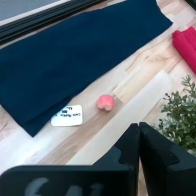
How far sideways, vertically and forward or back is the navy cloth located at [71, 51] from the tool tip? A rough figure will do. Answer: left by 11 cm; up by 3 cm; forward by 26 cm
